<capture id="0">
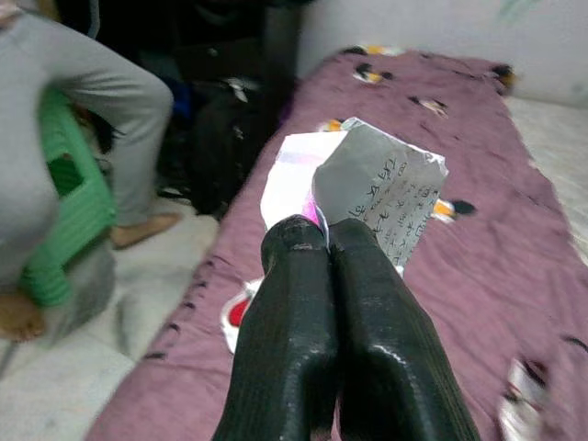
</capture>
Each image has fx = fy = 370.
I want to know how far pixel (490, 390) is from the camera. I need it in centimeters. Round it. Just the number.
41
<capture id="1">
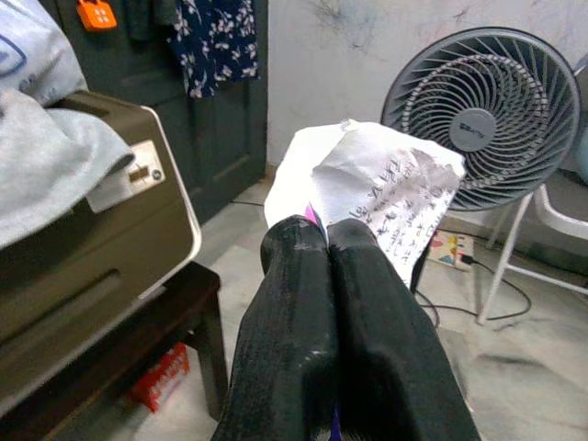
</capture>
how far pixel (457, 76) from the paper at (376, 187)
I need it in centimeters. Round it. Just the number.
46
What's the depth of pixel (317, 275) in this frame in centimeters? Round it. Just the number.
7
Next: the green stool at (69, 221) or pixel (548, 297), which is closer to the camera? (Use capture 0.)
pixel (548, 297)
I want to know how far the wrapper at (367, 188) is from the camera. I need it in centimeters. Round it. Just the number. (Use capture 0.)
12
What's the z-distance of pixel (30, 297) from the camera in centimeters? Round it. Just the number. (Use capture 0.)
90
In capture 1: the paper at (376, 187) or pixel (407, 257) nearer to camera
paper at (376, 187)
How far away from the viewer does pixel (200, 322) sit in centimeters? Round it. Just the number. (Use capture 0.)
48
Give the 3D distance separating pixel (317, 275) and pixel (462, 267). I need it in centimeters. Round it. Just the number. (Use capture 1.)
129
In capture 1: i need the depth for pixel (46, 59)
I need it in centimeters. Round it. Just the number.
43
